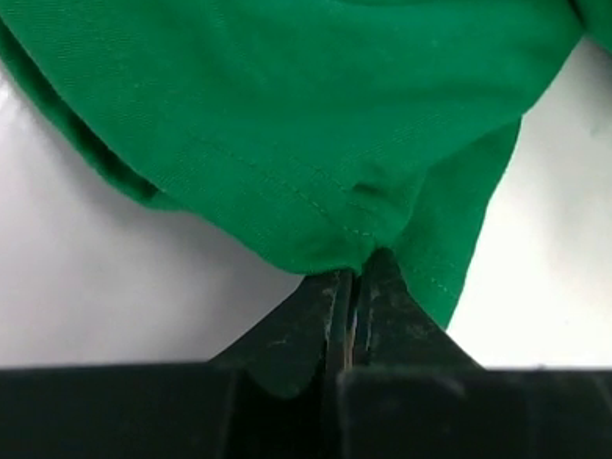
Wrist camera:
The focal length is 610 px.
Going by depth from the camera, is the point at x=290, y=201 the nearer one relative to the point at x=522, y=133? yes
depth from camera for the point at x=409, y=296
[centimetres] No need to be exact. about 10 cm
In this image, is the point at x=428, y=293 over 30 cm away from the camera? no
How far away from the viewer does the point at x=162, y=215 sit in centimetres? No need to be exact. about 14 cm
distance camera the point at x=587, y=127
[centimetres] No need to be exact. about 19 cm
